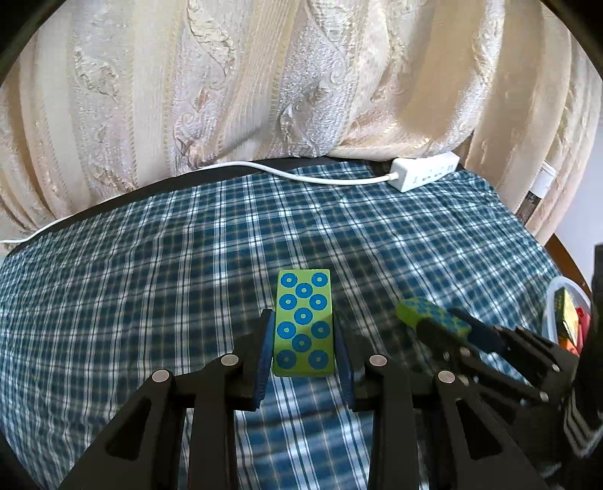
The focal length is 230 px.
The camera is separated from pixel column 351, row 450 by 4.5 inches.
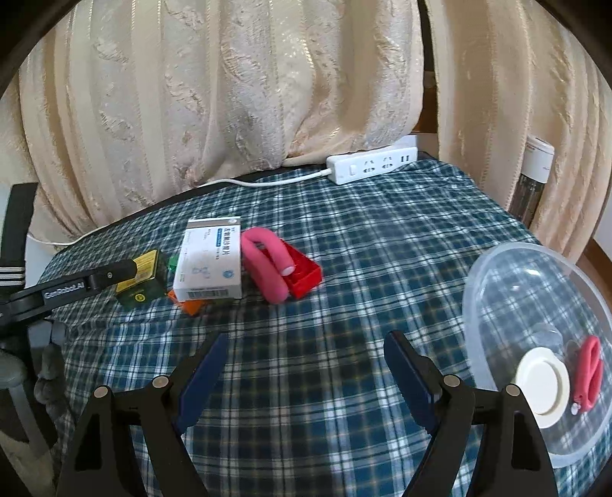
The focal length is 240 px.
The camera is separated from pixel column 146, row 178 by 16.5 inches.
